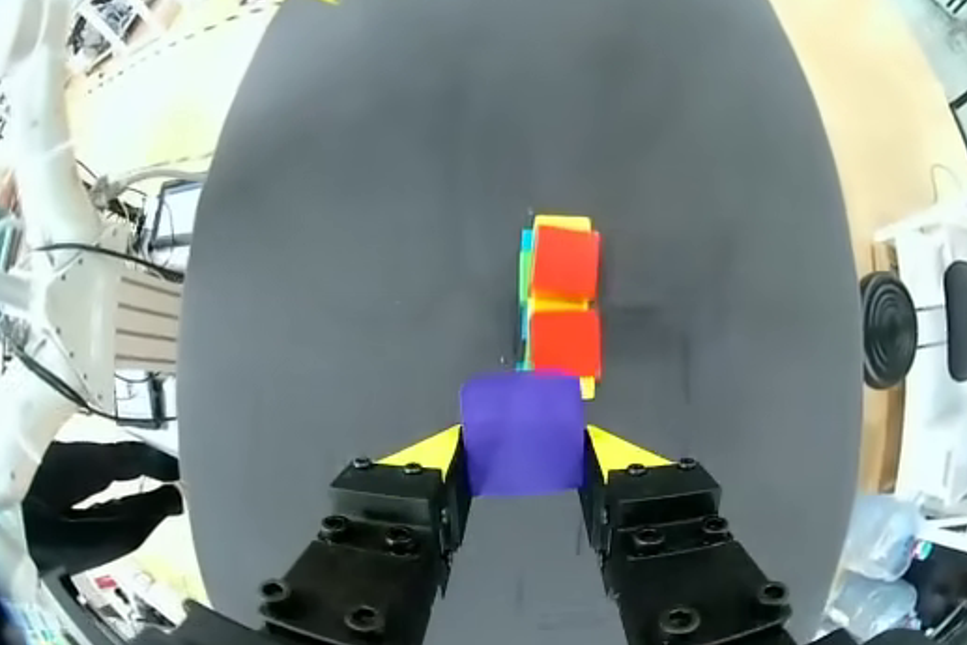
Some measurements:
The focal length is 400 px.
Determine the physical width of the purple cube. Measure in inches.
approx. 1.3 inches
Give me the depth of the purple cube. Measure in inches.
approx. 4.0 inches
